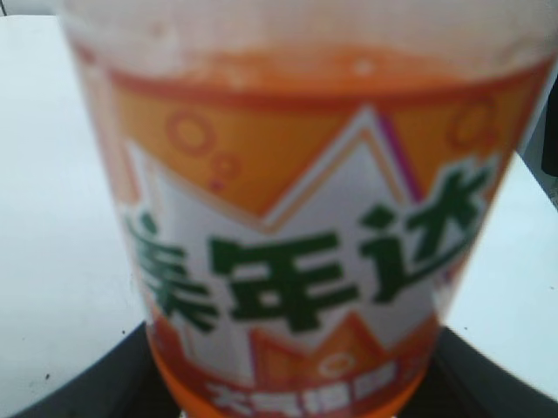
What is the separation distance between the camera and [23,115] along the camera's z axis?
12.54 inches

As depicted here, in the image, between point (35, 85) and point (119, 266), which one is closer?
point (119, 266)

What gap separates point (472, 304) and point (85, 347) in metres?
0.17

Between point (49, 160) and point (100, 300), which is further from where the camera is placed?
point (49, 160)

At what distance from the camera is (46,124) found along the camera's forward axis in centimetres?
30.9

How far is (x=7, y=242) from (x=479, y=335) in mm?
232

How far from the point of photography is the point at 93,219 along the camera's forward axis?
0.778 ft

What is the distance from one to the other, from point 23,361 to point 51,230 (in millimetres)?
77

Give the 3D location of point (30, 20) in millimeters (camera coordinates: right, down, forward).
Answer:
(-269, -189, 468)

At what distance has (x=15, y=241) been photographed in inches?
8.79

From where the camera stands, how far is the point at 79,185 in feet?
0.85

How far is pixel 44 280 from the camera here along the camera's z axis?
205 mm

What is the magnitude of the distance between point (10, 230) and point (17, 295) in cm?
4.7

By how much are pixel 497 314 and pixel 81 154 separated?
257 mm

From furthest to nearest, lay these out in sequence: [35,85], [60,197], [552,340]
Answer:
[35,85], [60,197], [552,340]

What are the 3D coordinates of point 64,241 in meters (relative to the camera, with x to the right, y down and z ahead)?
(-0.111, 0.024, 0.224)

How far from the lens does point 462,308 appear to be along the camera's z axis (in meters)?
0.20

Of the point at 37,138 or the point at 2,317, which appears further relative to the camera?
the point at 37,138

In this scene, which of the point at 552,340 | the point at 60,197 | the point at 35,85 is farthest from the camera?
the point at 35,85

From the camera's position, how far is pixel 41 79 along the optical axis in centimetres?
36.2

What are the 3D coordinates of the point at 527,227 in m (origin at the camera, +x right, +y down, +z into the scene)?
(0.136, 0.018, 0.237)

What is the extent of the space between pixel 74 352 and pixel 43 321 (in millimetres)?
24

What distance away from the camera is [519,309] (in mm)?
198
